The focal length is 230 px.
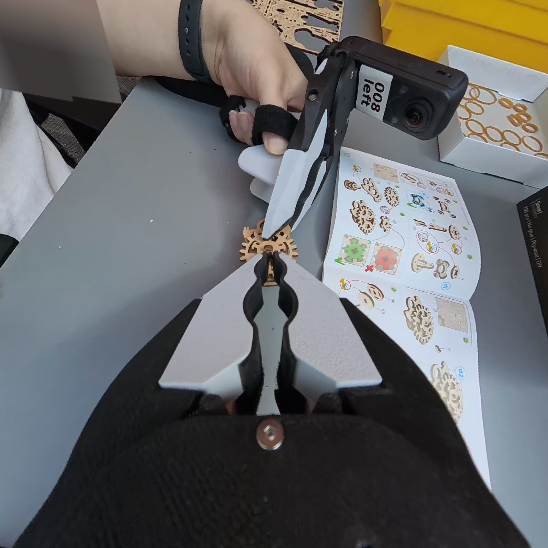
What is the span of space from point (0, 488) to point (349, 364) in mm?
210

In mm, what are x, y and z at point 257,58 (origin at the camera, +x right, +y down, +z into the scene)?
(-13, -168, 180)

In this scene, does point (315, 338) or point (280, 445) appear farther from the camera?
point (315, 338)

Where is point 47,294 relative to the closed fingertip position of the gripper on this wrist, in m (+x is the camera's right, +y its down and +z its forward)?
(-0.165, 0.028, 0.016)

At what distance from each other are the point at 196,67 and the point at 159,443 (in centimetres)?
30.3

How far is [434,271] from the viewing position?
21.0 cm

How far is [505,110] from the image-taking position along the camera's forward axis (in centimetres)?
33.9

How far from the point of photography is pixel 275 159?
0.179 m

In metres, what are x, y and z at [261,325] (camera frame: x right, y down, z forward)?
(-0.010, 0.041, 0.183)

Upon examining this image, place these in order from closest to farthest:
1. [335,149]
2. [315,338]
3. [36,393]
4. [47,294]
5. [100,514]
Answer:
[100,514] → [315,338] → [36,393] → [47,294] → [335,149]

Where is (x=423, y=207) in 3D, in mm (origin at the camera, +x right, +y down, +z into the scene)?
(153, -68, 234)

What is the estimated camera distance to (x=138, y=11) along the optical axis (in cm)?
21.5

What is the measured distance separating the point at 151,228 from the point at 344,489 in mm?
213

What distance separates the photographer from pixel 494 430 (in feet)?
0.582

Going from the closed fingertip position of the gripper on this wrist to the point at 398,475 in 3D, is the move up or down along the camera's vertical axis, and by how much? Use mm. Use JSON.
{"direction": "down", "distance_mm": 52}

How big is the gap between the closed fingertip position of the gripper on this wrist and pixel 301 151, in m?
0.075

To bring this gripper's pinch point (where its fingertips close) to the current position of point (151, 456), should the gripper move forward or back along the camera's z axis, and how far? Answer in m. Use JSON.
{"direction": "back", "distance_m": 0.106}

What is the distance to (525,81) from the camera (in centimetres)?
33.4

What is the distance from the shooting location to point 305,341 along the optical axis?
7.7 centimetres

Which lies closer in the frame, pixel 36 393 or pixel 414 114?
pixel 36 393

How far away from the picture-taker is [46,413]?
0.476ft

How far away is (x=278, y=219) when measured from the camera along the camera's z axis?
169 millimetres

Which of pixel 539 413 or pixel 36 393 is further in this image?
pixel 539 413

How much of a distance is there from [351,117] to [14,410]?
40.8 cm

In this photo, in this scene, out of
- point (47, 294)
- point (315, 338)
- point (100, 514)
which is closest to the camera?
point (100, 514)

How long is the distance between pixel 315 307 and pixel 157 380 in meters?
0.058

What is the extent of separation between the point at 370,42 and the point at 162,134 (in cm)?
20.6
